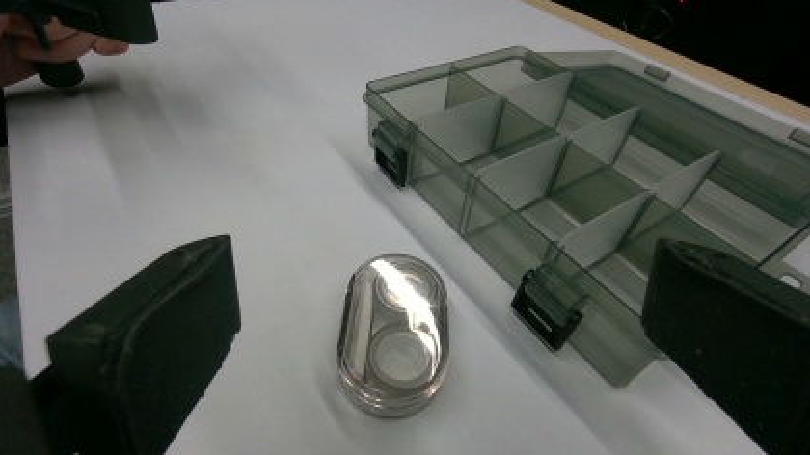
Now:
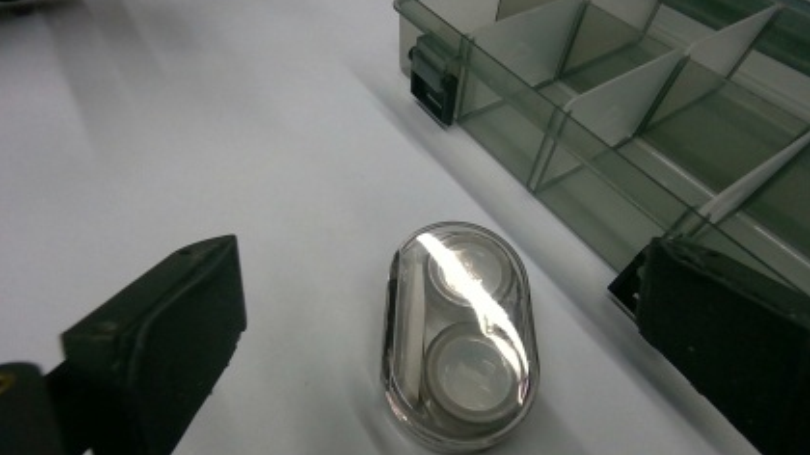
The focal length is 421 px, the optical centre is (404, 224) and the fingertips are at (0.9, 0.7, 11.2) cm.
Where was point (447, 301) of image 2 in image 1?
[387, 308]
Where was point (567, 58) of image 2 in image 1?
[496, 138]
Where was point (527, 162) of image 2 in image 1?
[458, 215]
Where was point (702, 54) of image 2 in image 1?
[583, 139]
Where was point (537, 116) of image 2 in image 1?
[459, 181]
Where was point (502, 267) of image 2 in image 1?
[430, 285]
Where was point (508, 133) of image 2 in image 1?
[447, 194]
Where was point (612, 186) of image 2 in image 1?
[509, 230]
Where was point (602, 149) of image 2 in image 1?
[503, 205]
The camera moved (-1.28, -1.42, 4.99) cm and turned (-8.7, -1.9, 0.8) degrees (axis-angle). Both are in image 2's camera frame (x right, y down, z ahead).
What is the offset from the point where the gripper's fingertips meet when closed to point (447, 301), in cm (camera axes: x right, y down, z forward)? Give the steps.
Match in image 1: (387, 308)
Lens distortion: small
Without the rotation = (387, 308) rotated by (8.7, 1.9, -0.8) degrees = (402, 243)
Parallax in y = 243 − 301 = -58 px
Pixels from centre = 243 − 224 = 19 px
Depth = (focal length × move down − pixels from centre × move ahead) ÷ parallax = (421 × (-1.42) − 19 × 4.99) ÷ (-58) = (-597.82 − 94.81) ÷ (-58) = -692.63 ÷ (-58) = 11.9 cm
Right of the camera = (x − centre x) × depth ÷ focal length = (447 − 404) × 11.9 ÷ 421 = 1.2 cm
Down from the camera = (y − centre y) × depth ÷ focal length = (301 − 224) × 11.9 ÷ 421 = 2.2 cm
From the fingertips = (right, down, depth) − fingertips = (1.2, 2.2, 11.9) − (0.9, 0.7, 11.2) = (0.3, 1.5, 0.7) cm
Between the fingers? maybe
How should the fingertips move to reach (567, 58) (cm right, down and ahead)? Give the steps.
Match in image 1: (496, 138)
Lens distortion: small
Without the rotation = (496, 138) rotated by (8.7, 1.9, -0.8) degrees = (514, 66)
Parallax in x = 514 − 567 = -53 px
Pixels from centre = 514 − 404 = 110 px
Depth = (focal length × move right − pixels from centre × move ahead) ÷ parallax = (421 × (-1.28) − 110 × 4.99) ÷ (-53) = (-538.88 − 548.9) ÷ (-53) = -1087.78 ÷ (-53) = 20.5 cm
Right of the camera = (x − centre x) × depth ÷ focal length = (567 − 404) × 20.5 ÷ 421 = 7.9 cm
Down from the camera = (y − centre y) × depth ÷ focal length = (58 − 224) × 20.5 ÷ 421 = -8.1 cm
From the fingertips = (right, down, depth) − fingertips = (7.9, -8.1, 20.5) − (0.9, 0.7, 11.2) = (7.0, -8.8, 9.3) cm
Between the fingers? no
